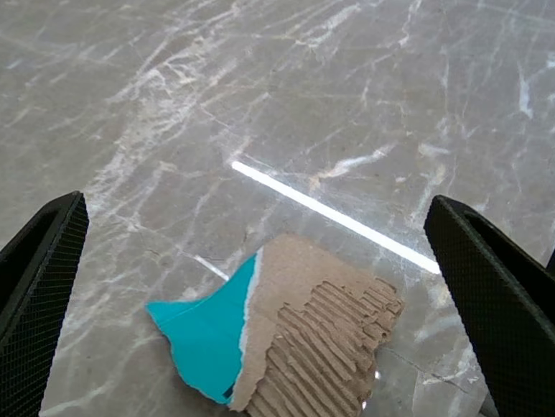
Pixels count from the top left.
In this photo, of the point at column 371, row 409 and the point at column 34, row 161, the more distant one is the point at column 34, row 161.
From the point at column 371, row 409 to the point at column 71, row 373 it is 12 cm.
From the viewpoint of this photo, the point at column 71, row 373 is 18 cm away.
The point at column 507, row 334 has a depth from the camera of 9 cm.
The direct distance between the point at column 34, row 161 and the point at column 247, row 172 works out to 12 cm.
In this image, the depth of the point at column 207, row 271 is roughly 21 cm.
